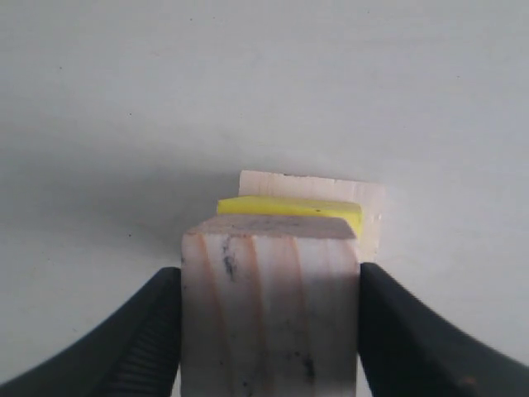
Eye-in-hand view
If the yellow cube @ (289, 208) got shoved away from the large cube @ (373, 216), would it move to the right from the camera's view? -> No
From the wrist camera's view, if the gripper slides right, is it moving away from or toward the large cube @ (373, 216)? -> Toward
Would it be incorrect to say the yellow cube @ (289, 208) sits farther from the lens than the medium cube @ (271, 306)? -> No
